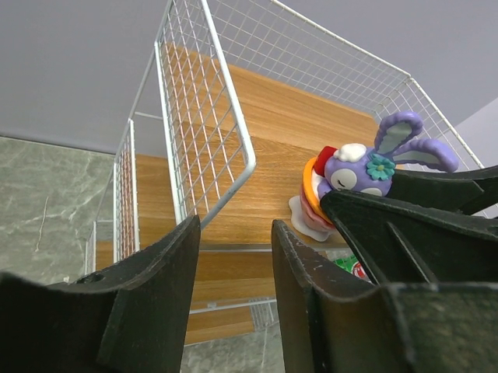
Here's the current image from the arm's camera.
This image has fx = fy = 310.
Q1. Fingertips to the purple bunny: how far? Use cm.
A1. 7.1 centimetres

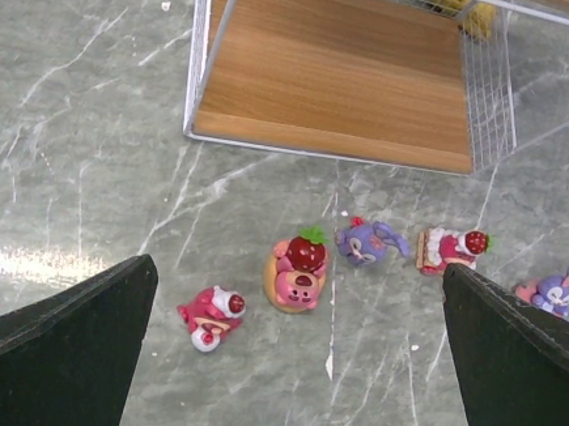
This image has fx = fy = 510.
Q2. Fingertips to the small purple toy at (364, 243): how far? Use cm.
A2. 29.1 centimetres

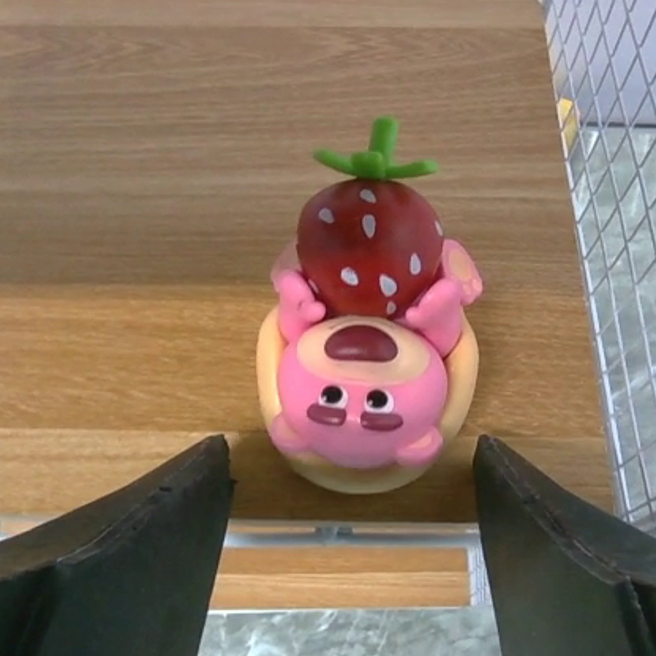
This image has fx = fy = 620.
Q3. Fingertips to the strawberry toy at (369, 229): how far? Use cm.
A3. 5.6 centimetres

